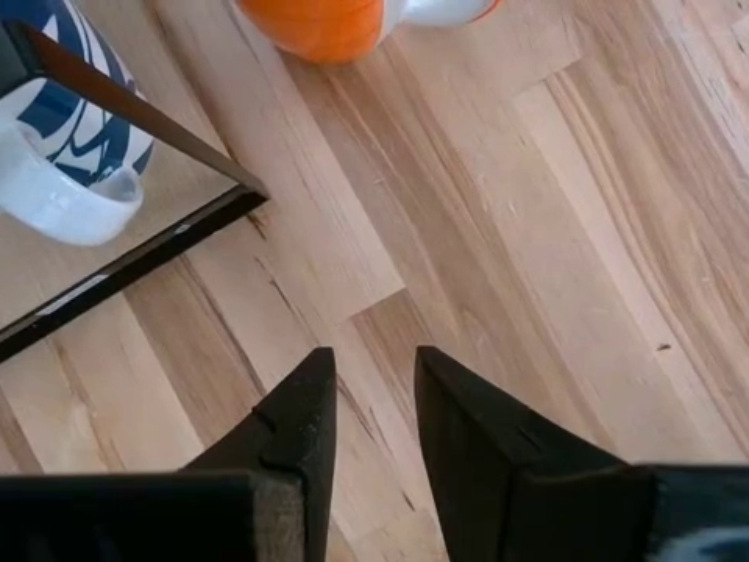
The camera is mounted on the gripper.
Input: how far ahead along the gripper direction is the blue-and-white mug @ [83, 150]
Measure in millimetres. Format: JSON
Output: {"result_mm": 68}
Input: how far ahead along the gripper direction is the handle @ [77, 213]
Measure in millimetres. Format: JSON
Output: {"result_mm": 34}
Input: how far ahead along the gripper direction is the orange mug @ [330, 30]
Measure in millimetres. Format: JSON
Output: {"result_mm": 114}
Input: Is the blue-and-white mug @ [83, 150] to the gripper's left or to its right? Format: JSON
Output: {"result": "left"}
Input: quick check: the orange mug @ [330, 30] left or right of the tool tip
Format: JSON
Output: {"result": "left"}
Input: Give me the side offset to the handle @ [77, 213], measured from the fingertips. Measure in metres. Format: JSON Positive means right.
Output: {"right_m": -0.077}
